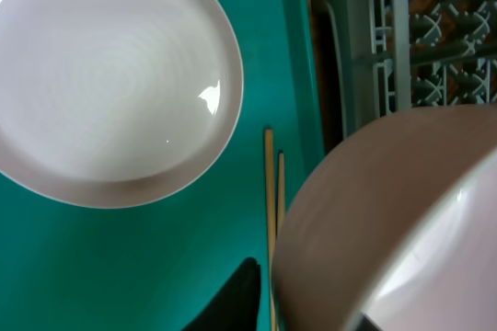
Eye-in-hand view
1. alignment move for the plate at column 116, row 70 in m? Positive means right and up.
-0.123, 0.040
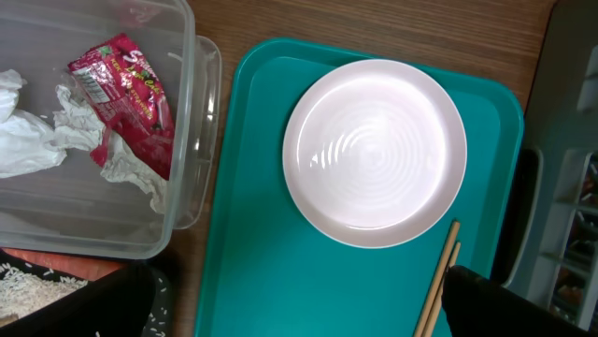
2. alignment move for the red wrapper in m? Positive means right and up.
-0.167, 0.031
